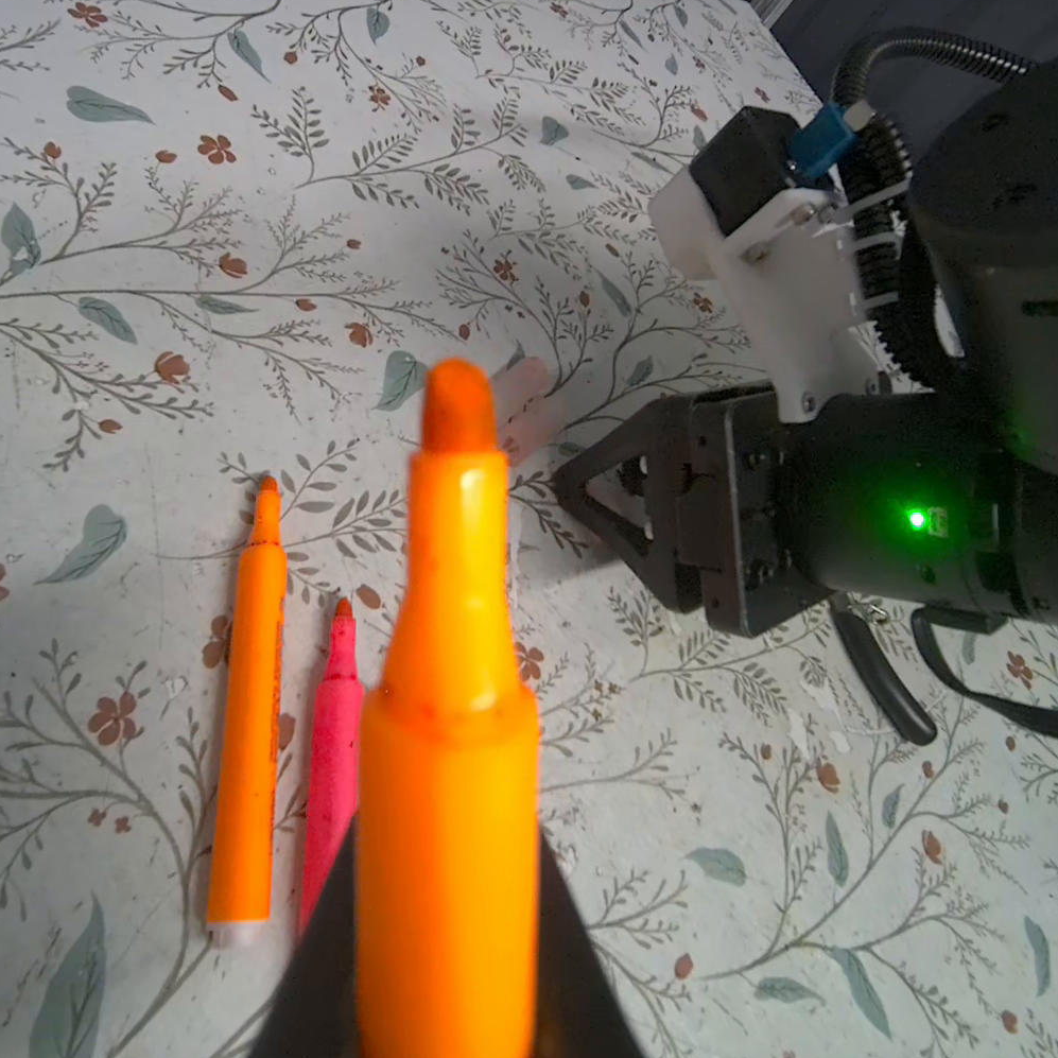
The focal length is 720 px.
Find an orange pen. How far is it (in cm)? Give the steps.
Location: (449, 679)
Endpoints: (366, 714), (538, 715)
Size in the image = sqrt((538 - 366)^2 + (715 - 714)^2) = 172 px
Physical size ≈ 1.4 cm
Depth = focal length * physical size / size in the image = 720 * 1.4 / 172 = 5.9 cm
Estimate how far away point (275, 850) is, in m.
0.196
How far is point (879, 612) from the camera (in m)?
0.351
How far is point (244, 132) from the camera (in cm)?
32.0
